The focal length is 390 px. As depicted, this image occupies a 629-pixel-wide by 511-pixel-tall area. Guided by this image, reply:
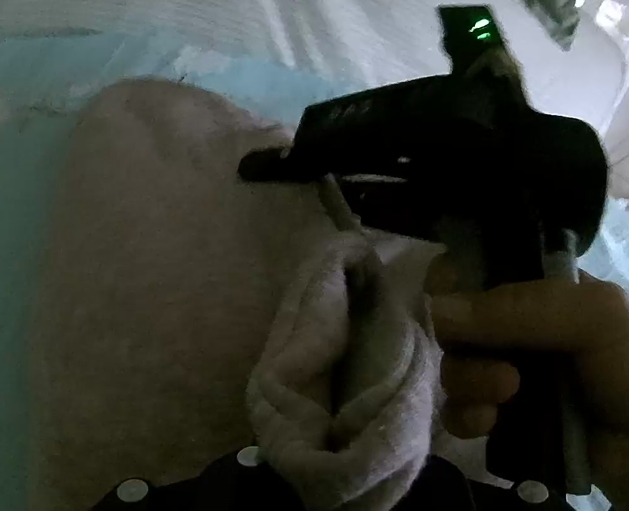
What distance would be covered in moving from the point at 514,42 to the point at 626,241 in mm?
388

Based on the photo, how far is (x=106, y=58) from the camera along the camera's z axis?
0.319 m

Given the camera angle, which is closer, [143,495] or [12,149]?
[143,495]

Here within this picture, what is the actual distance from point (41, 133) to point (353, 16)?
1.244 ft

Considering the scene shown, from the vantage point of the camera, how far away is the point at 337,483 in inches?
2.73

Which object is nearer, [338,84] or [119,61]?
[119,61]

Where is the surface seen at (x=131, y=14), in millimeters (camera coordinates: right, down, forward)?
(-209, -275, 351)

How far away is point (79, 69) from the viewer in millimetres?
295

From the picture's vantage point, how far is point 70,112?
0.838 feet

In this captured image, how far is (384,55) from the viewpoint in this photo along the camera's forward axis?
0.471 metres

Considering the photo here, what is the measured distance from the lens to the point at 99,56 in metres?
0.317

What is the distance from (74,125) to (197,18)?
0.219 meters

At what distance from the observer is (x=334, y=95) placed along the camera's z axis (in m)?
0.435

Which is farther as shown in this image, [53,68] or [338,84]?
[338,84]

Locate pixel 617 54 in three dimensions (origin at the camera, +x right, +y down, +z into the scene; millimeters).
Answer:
(675, -475, 606)

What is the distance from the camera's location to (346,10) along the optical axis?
42.1 cm

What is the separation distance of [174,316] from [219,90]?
0.279 meters

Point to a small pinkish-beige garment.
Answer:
(148, 261)
